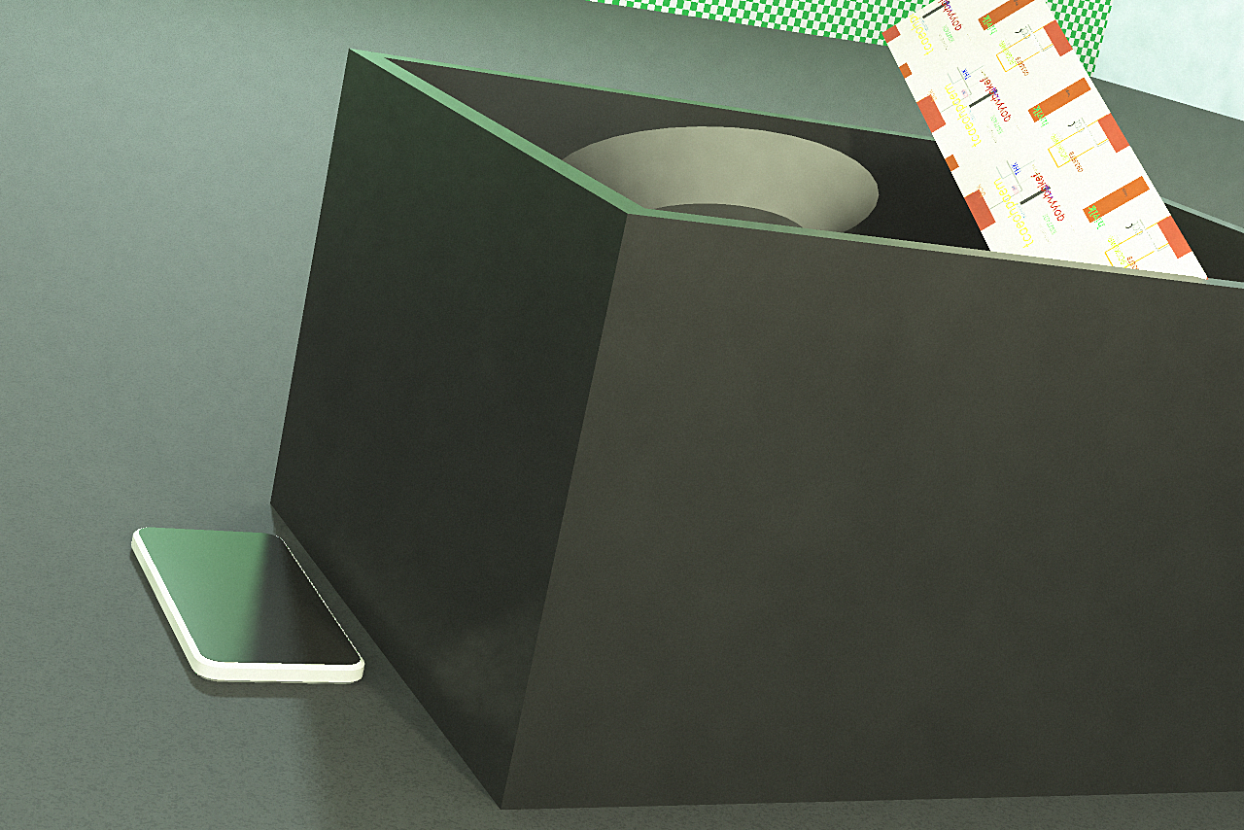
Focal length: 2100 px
Prompt: So how far is the phone near column 245, row 607 from the surface at column 1141, row 147, in mm?
Response: 2997 millimetres.

Prompt: What's the z-distance of the phone near column 245, row 607 from the camera, in mm?
Response: 856 millimetres.

Prompt: Can you estimate how far the surface at column 170, row 748 is from the surface at column 932, row 491, in mm?
Response: 293 millimetres.

